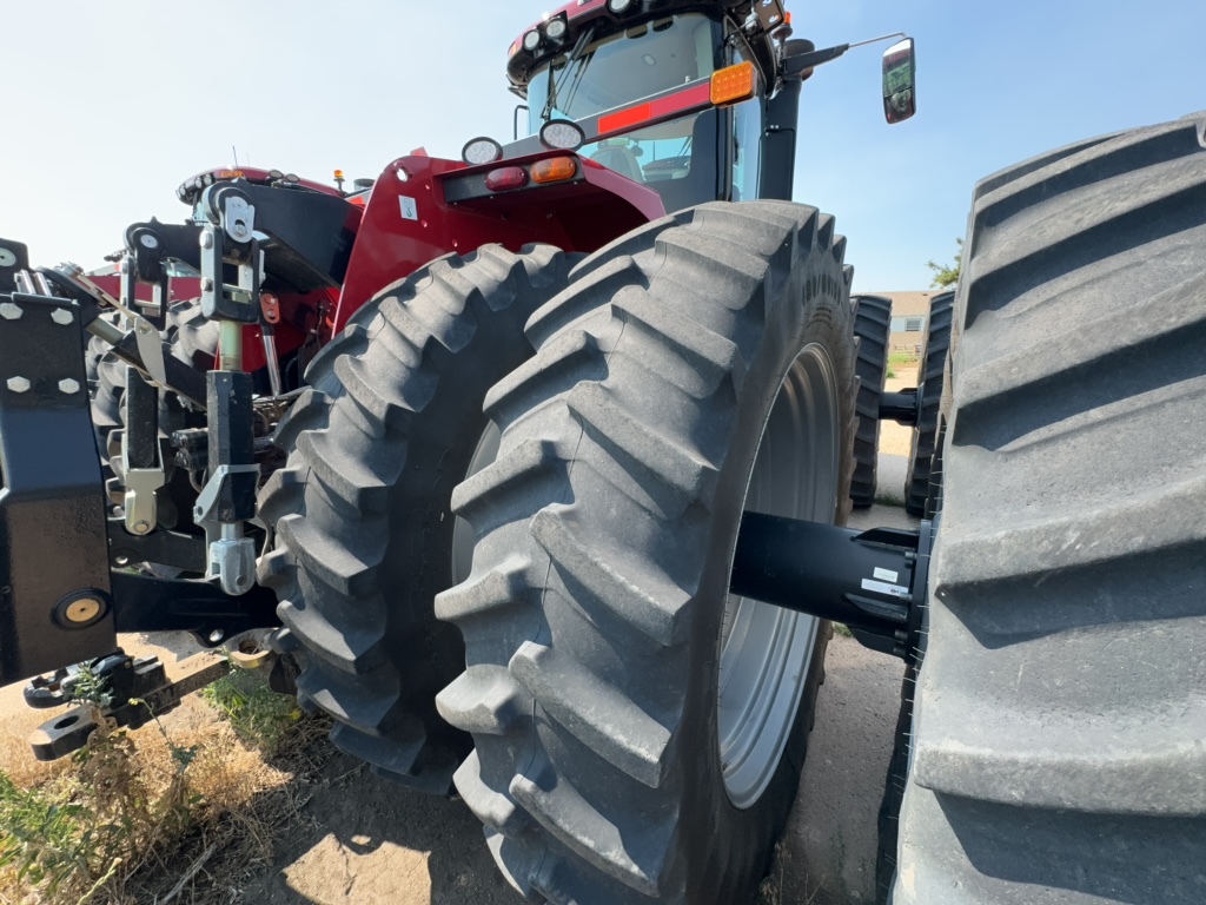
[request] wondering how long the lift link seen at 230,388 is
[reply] 0.91 metres
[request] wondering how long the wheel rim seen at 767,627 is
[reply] 1.33 metres
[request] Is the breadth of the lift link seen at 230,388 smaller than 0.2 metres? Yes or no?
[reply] Yes
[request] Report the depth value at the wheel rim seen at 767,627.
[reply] 2.14 metres
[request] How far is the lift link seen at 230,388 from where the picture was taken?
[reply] 1.59 metres
